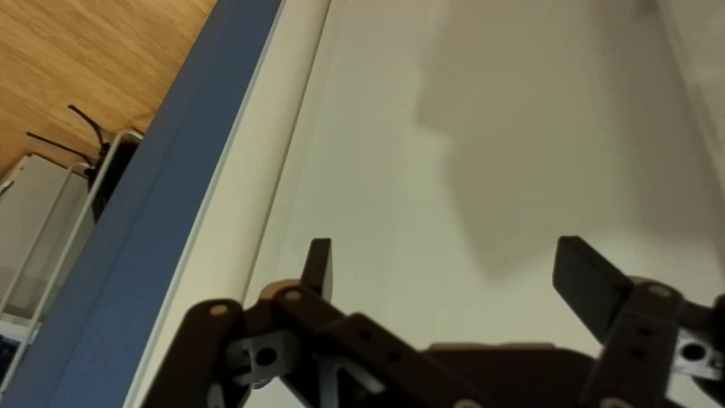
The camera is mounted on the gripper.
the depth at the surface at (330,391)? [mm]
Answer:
99
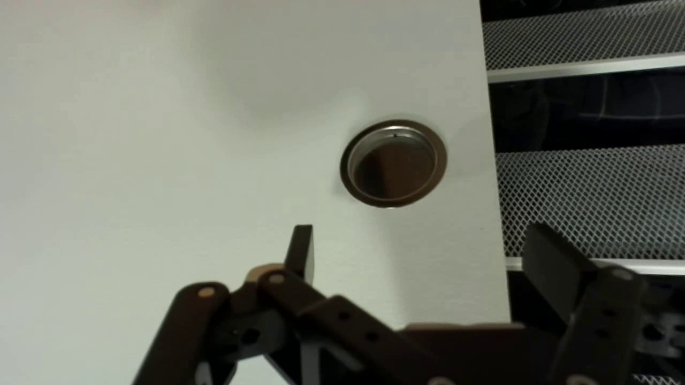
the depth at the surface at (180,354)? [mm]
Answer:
86
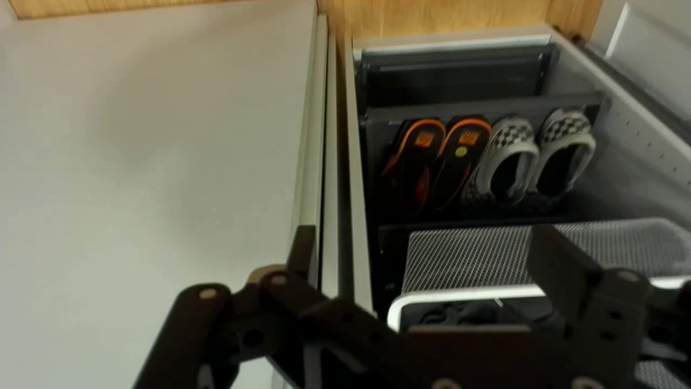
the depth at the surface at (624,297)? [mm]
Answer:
104
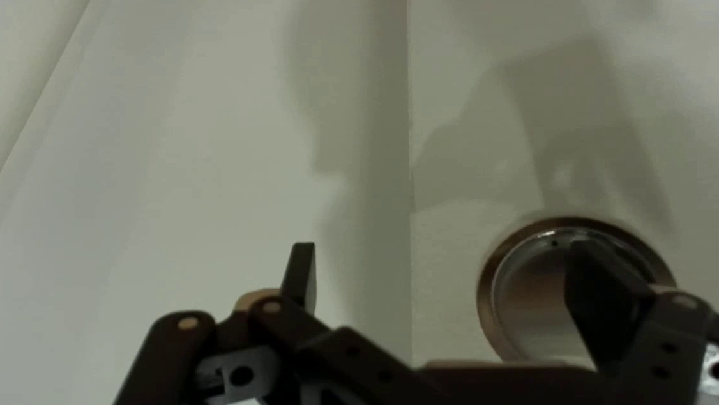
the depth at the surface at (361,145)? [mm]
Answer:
299
